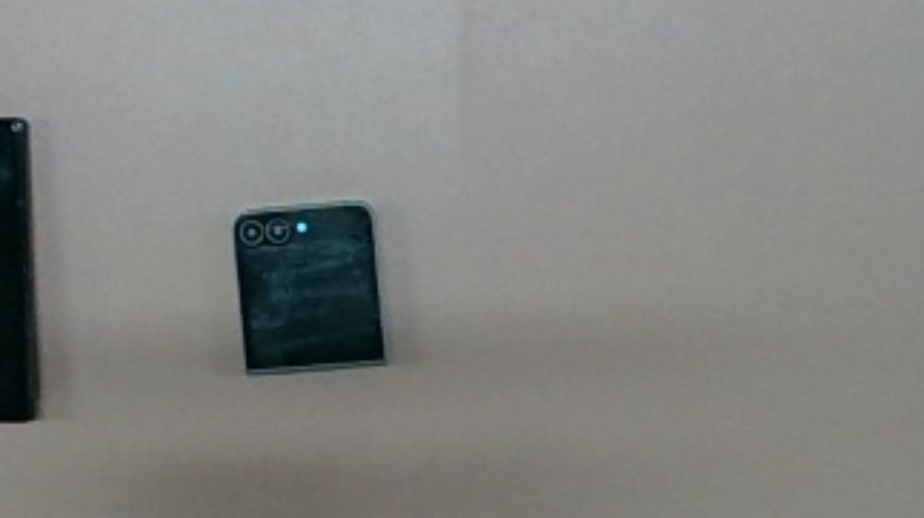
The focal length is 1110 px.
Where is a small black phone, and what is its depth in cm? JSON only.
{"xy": [307, 273], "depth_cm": 56.5}
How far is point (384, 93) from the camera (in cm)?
55.7
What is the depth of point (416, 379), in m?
0.57
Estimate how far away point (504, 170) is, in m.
0.56
